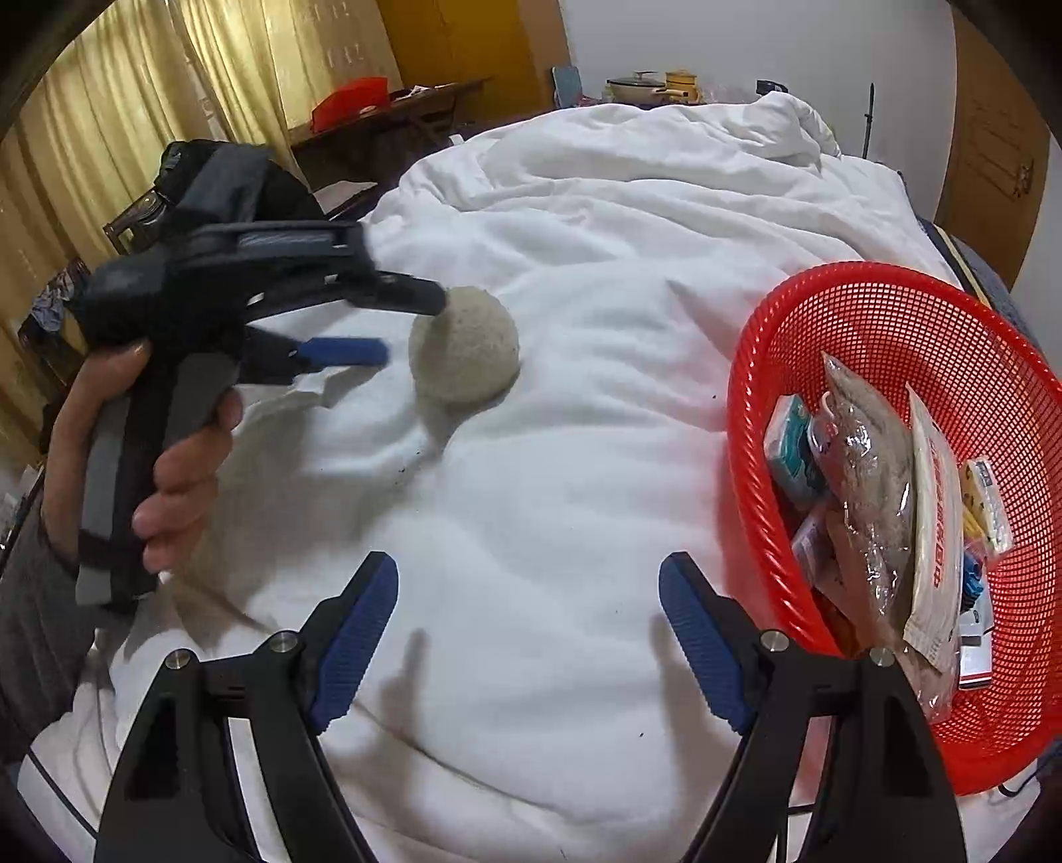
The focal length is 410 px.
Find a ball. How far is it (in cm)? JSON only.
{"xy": [465, 356], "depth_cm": 20.6}
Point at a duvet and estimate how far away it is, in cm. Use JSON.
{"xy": [598, 465], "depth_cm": 18.3}
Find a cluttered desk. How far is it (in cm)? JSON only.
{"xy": [399, 113], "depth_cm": 124.9}
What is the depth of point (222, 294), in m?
0.107
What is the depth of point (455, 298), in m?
0.208
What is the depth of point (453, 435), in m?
0.216
